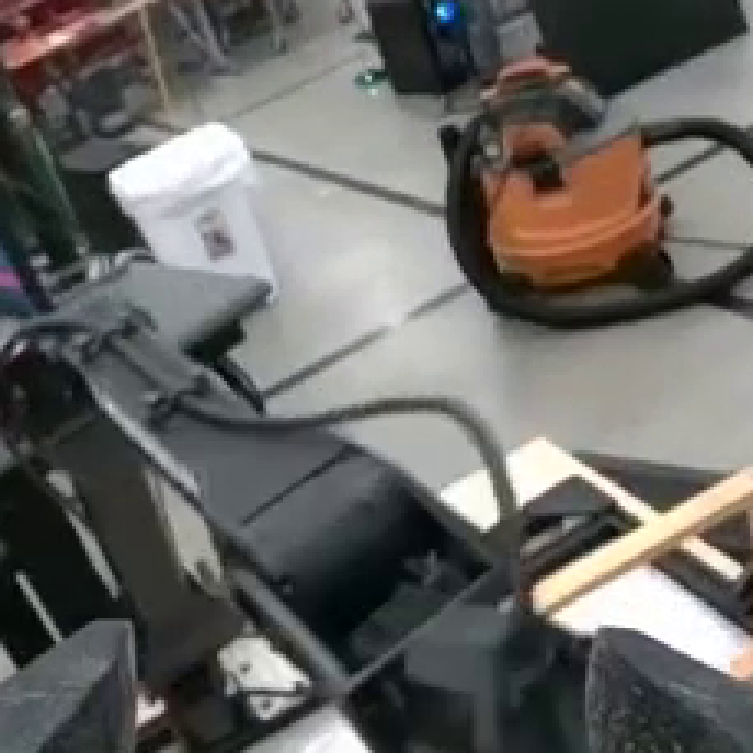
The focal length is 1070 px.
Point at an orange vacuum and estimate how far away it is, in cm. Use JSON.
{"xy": [560, 208], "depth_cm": 337.9}
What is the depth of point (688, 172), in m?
3.804
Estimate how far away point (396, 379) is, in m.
3.386
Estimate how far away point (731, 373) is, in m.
2.746
